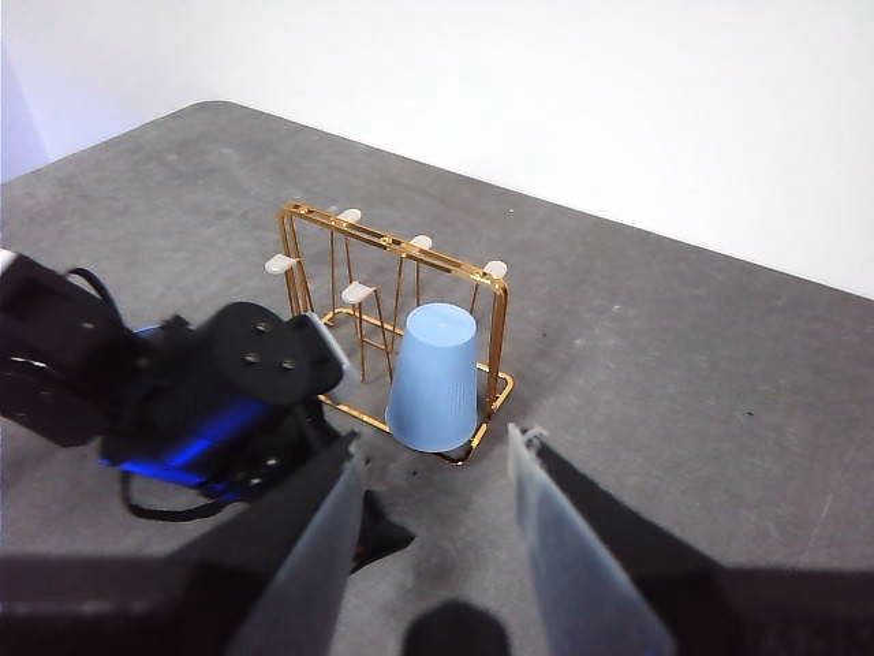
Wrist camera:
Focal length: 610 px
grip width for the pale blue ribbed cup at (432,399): 6.7 cm
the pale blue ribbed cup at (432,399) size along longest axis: 12.5 cm
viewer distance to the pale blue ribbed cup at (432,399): 48.9 cm
